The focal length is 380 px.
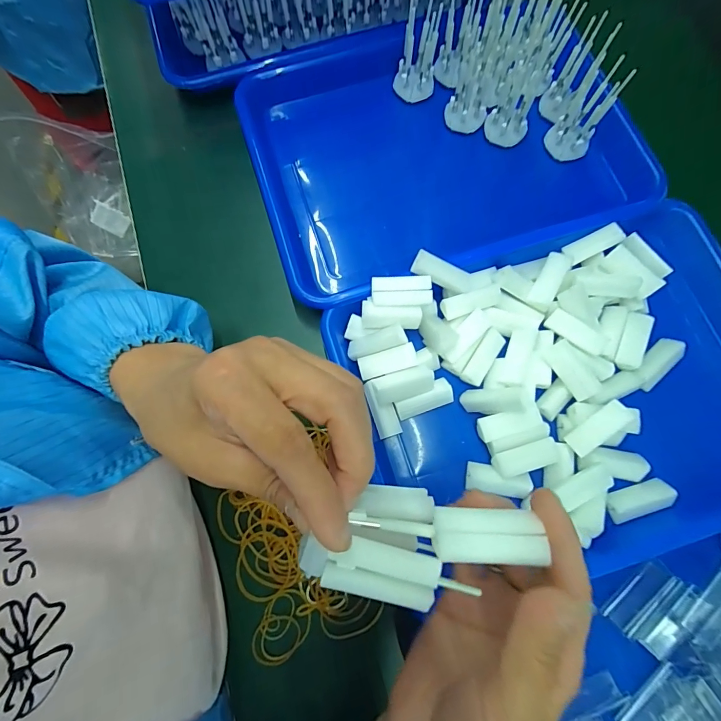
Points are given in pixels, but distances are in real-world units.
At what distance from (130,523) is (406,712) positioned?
166 mm

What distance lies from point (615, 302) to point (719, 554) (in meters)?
0.200

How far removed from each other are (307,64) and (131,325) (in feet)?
1.010

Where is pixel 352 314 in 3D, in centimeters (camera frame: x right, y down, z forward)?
(-0.7, -3.7, 30.9)

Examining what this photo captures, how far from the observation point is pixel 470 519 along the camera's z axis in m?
0.162

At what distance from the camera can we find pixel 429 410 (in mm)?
304

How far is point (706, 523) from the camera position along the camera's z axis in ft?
0.852

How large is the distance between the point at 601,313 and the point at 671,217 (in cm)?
10.3

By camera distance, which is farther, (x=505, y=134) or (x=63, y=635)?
(x=505, y=134)

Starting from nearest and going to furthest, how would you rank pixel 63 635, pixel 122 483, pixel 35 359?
pixel 63 635 < pixel 122 483 < pixel 35 359

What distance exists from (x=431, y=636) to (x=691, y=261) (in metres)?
0.354

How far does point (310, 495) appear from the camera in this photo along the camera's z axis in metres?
0.138

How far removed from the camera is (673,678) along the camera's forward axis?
252 mm

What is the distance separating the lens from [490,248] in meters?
0.311

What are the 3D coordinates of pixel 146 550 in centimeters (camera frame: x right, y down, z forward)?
(-11.7, 10.4, 20.9)

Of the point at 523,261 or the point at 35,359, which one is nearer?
the point at 35,359

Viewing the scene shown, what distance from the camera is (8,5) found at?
783mm

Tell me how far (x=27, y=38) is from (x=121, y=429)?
1138mm

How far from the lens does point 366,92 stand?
1.265 ft

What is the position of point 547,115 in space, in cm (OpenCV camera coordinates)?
(17.9, -23.4, 36.5)

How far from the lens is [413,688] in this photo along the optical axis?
7.16 inches

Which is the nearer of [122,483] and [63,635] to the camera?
[63,635]

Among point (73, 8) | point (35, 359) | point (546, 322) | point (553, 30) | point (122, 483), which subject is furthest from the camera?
point (73, 8)
